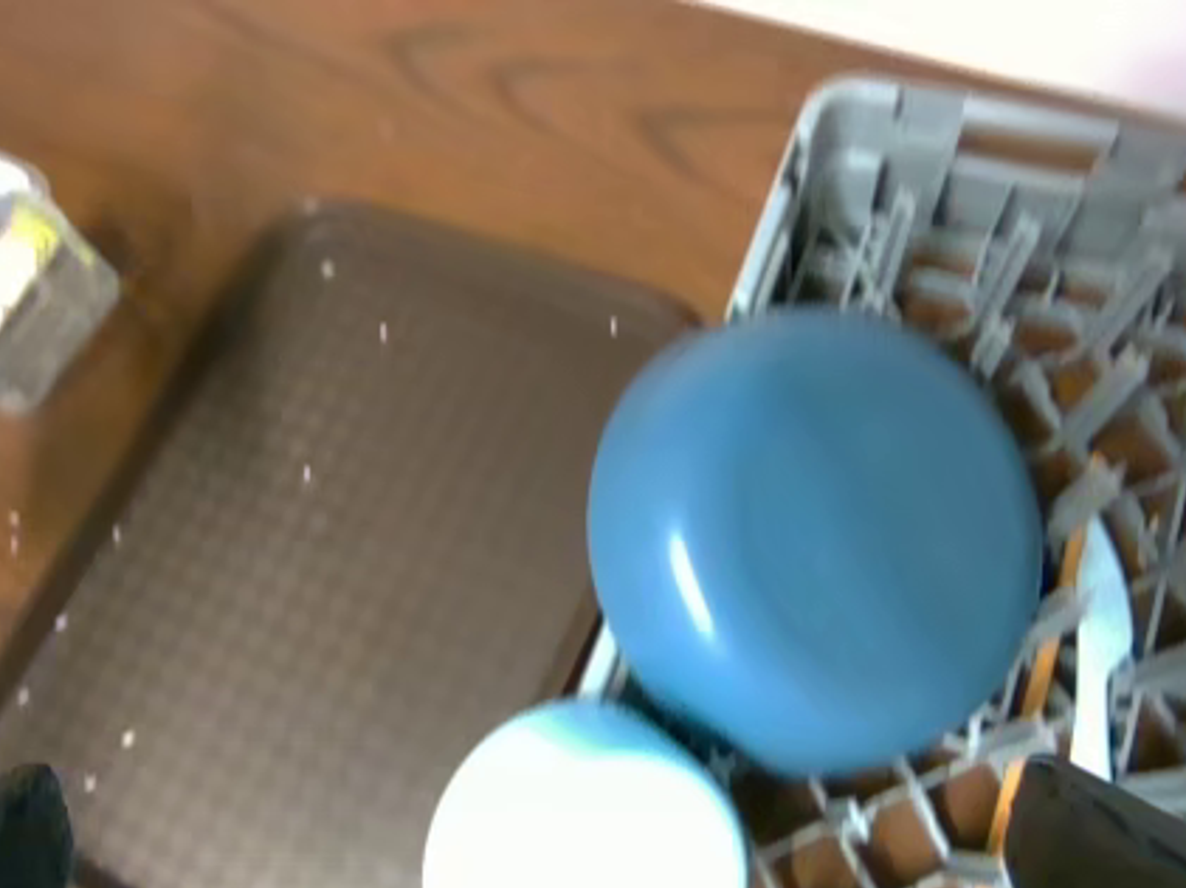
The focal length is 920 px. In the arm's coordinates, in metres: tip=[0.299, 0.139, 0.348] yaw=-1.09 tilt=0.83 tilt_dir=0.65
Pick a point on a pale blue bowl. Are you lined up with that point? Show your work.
Pale blue bowl: pixel (581, 858)
Where the gripper would land if it went straight down: (672, 863)
Error right in the picture ≈ -0.029 m
Error up in the picture ≈ 0.001 m
Picture right, in the arm's axes = (cos(yaw), sin(yaw)) = (cos(-1.09), sin(-1.09)) = (0.462, -0.887)
Picture up, in the arm's axes = (-sin(yaw), cos(yaw)) = (0.887, 0.462)
Move = error right × picture right + error up × picture up = -0.029 × (0.462, -0.887) + 0.001 × (0.887, 0.462) = (-0.013, 0.026) m
Target = tip + move = (0.299, 0.139) + (-0.013, 0.026) = (0.286, 0.165) m
Length of the move = √((-0.013)² + 0.026²) = 0.029 m
Lined up (within 0.02 m)? 0.029 ≥ 0.02, so no
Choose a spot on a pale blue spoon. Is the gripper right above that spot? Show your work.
Pale blue spoon: pixel (1094, 635)
Where the gripper would land if it went straight down: (672, 863)
Error right in the picture ≈ 0.184 m
Error up in the picture ≈ 0.095 m
Picture right, in the arm's axes = (cos(yaw), sin(yaw)) = (cos(-1.09), sin(-1.09)) = (0.462, -0.887)
Picture up, in the arm's axes = (-sin(yaw), cos(yaw)) = (0.887, 0.462)
Move = error right × picture right + error up × picture up = 0.184 × (0.462, -0.887) + 0.095 × (0.887, 0.462) = (0.169, -0.119) m
Target = tip + move = (0.299, 0.139) + (0.169, -0.119) = (0.468, 0.020) m
Length of the move = √(0.169² + (-0.119)²) = 0.207 m
Lined up (within 0.02 m)? 0.207 ≥ 0.02, so no
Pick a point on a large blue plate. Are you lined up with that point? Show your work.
Large blue plate: pixel (812, 537)
Where the gripper would land if it went straight down: (672, 863)
Error right in the picture ≈ 0.058 m
Error up in the picture ≈ 0.115 m
Picture right, in the arm's axes = (cos(yaw), sin(yaw)) = (cos(-1.09), sin(-1.09)) = (0.462, -0.887)
Picture up, in the arm's axes = (-sin(yaw), cos(yaw)) = (0.887, 0.462)
Move = error right × picture right + error up × picture up = 0.058 × (0.462, -0.887) + 0.115 × (0.887, 0.462) = (0.129, 0.002) m
Target = tip + move = (0.299, 0.139) + (0.129, 0.002) = (0.428, 0.141) m
Length of the move = √(0.129² + 0.002²) = 0.129 m
Lined up (within 0.02 m)? 0.129 ≥ 0.02, so no
